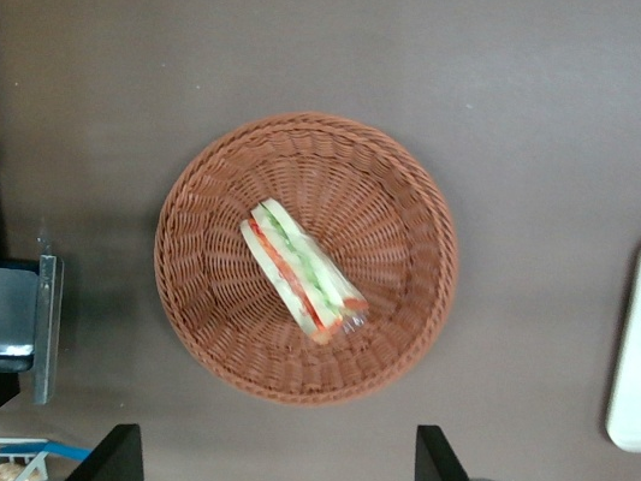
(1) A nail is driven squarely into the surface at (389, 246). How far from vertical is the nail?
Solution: 9°
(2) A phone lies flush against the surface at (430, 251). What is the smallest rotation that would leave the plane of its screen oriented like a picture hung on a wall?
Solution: 27°
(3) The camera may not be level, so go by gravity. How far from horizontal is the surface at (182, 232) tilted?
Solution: 60°
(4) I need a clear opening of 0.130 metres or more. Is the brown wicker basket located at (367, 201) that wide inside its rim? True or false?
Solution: true
